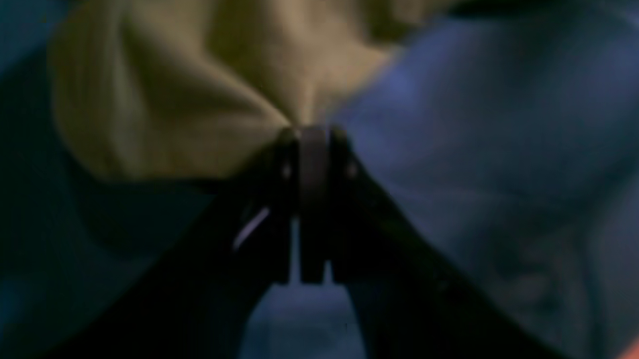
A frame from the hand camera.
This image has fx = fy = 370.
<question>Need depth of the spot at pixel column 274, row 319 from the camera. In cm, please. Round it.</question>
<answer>roughly 19 cm</answer>
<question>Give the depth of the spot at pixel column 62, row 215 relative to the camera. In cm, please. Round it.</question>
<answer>roughly 15 cm</answer>
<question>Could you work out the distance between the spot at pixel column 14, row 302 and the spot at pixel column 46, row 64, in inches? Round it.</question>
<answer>roughly 4 in</answer>
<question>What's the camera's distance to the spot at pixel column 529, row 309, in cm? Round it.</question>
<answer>roughly 25 cm</answer>
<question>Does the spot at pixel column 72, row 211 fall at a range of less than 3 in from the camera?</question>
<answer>no</answer>
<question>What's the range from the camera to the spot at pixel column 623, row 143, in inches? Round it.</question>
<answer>roughly 10 in</answer>
